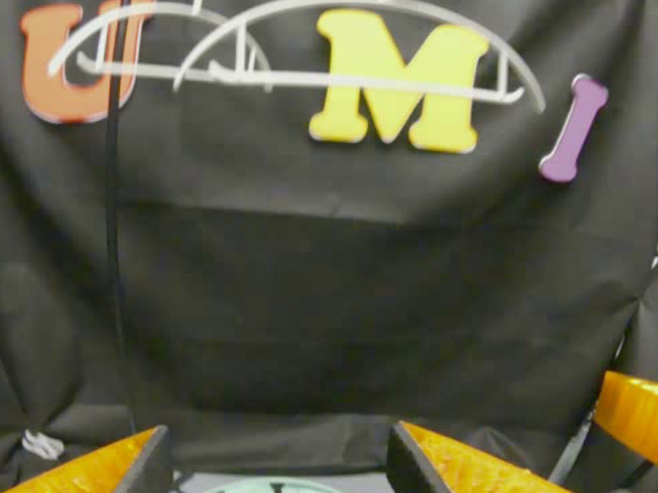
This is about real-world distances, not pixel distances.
The point at <428, 368> and the point at <158, 37> sit about 987 mm from each other.
The distance from the camera to the point at <500, 26> is 708 mm.
The camera is separated from the point at <428, 368> by 951 mm.
In camera coordinates, the point at <451, 128> has a depth of 769 mm.
The camera sees the point at <101, 423> at a depth of 900 mm.
The point at <506, 443> is more remote from the camera than the point at <158, 37> by 297 mm.
Taking depth into account, the point at <101, 423> and the point at <506, 443> are 1062 mm apart.
The point at <476, 26> lies at roughly 700 mm from the camera.
